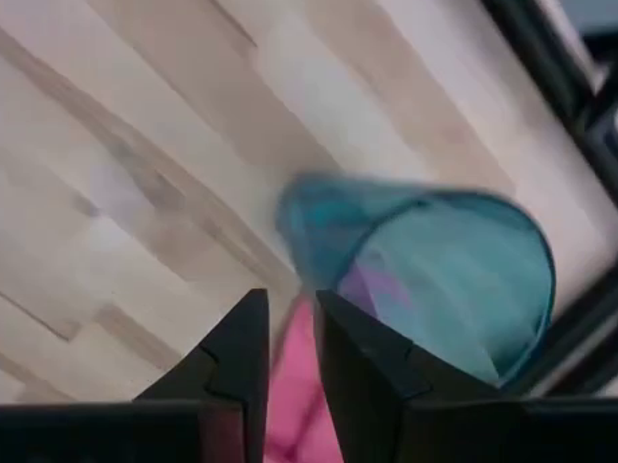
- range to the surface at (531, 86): 326 mm
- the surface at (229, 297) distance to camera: 309 mm
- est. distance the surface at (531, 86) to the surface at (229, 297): 260 mm
